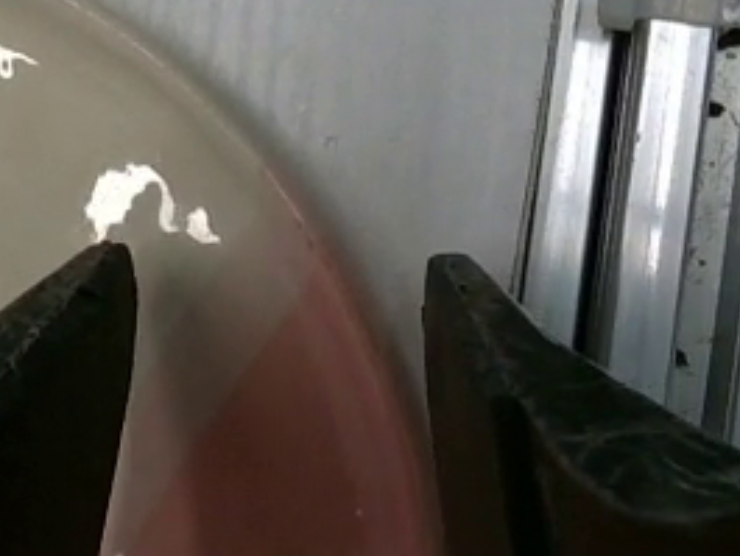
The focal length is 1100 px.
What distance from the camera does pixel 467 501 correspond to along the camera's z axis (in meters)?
0.111

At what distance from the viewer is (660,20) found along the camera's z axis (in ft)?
0.523

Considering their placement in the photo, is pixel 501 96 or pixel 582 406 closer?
pixel 582 406

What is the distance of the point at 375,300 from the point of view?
0.532 ft

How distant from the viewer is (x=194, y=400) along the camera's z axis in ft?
0.525

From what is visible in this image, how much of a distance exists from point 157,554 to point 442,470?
54mm

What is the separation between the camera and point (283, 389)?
0.518 ft

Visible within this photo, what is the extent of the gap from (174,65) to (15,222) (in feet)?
0.111

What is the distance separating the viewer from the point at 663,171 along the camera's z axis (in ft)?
0.530

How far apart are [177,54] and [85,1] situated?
16 mm

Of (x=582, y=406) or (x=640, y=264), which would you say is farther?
(x=640, y=264)

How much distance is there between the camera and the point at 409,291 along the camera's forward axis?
0.163 metres

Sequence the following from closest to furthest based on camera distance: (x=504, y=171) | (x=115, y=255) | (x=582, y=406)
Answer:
1. (x=582, y=406)
2. (x=115, y=255)
3. (x=504, y=171)

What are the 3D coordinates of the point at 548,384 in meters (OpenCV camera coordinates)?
(0.015, 0.009, 0.097)

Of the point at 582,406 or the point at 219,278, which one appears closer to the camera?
the point at 582,406

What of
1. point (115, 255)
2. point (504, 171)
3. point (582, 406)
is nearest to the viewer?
point (582, 406)

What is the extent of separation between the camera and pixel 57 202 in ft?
0.523

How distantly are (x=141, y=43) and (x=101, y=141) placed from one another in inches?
0.60

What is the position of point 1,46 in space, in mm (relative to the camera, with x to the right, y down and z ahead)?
(-55, -34, 157)

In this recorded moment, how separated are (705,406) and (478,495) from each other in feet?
0.244

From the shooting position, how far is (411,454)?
0.520 feet

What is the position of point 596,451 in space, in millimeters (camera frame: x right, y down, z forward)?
(16, 12, 82)

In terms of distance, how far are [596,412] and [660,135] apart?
8.0 centimetres
